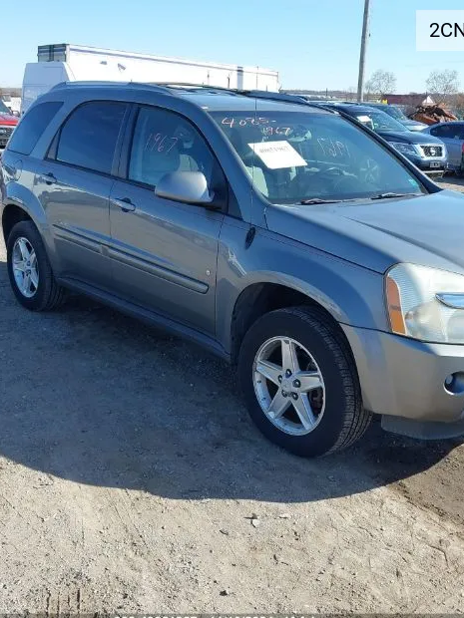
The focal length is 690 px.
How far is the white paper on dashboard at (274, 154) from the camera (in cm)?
414.1
